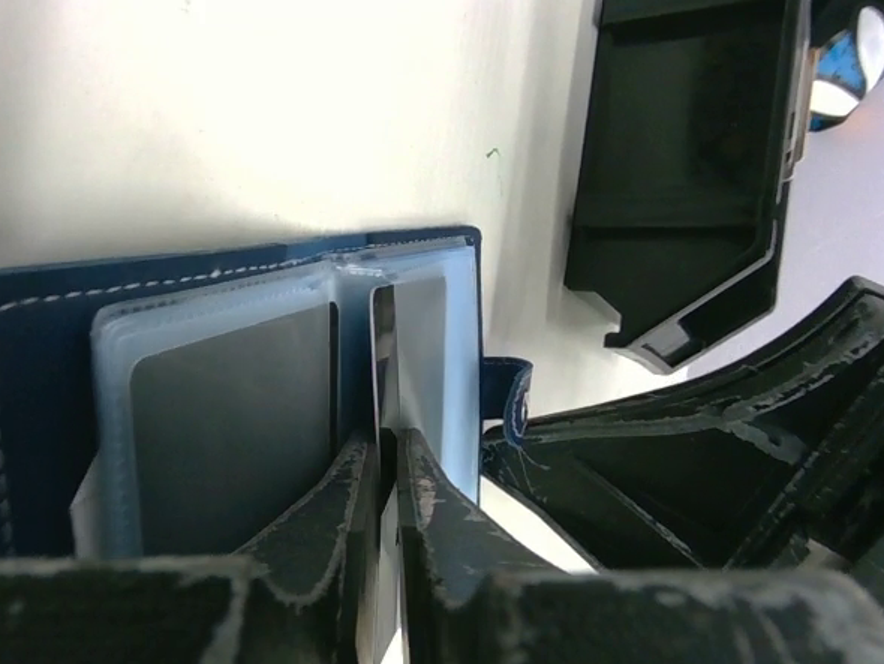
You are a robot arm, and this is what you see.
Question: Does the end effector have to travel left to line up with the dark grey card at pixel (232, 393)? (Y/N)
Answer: Y

